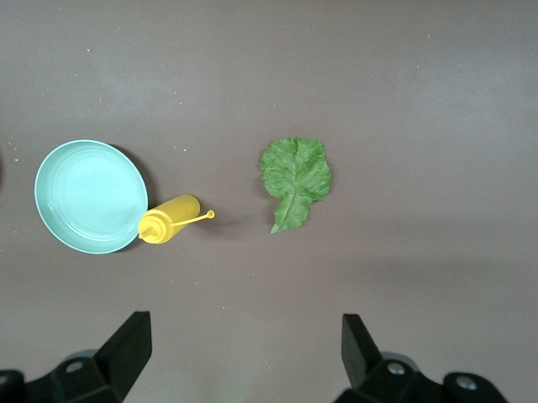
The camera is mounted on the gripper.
**Question:** An instruction says 'move ___ from the yellow squeeze bottle at (165,220) to reach the leaf at (298,175)' in the camera's view. Which word would make it wrong, right or left?
(1) left (2) right
**Answer:** 1

**Question:** Should the gripper head left in the camera's view if it wants to get sideways closer to the leaf at (298,175)?
(1) yes (2) no
**Answer:** 2

